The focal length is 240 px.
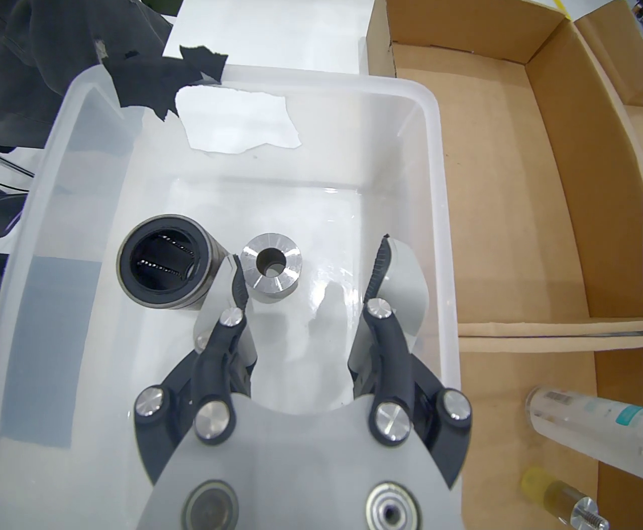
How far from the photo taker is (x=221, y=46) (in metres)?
0.253

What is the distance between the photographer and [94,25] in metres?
0.265

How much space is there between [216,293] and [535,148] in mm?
338

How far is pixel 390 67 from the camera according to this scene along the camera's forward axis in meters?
0.178

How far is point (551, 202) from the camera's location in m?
0.223

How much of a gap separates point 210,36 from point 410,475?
0.385m

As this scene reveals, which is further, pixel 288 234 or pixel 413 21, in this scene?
pixel 413 21

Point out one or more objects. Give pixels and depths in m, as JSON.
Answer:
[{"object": "linear bearing", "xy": [163, 268], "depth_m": 0.156}, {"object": "steel bushing", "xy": [272, 268], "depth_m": 0.166}]

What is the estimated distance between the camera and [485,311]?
195mm

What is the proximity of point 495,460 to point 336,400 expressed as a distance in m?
0.134

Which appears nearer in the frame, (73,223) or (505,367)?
(73,223)

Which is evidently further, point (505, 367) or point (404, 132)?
point (505, 367)

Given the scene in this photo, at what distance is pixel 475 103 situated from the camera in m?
0.246

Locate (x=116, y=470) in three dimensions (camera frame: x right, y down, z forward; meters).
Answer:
(-0.143, 0.158, 0.158)

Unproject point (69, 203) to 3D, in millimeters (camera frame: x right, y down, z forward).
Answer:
(-126, -27, 118)

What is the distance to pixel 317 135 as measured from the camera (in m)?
0.161

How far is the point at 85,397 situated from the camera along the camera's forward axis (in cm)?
16.7

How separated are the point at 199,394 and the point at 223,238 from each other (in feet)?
0.510
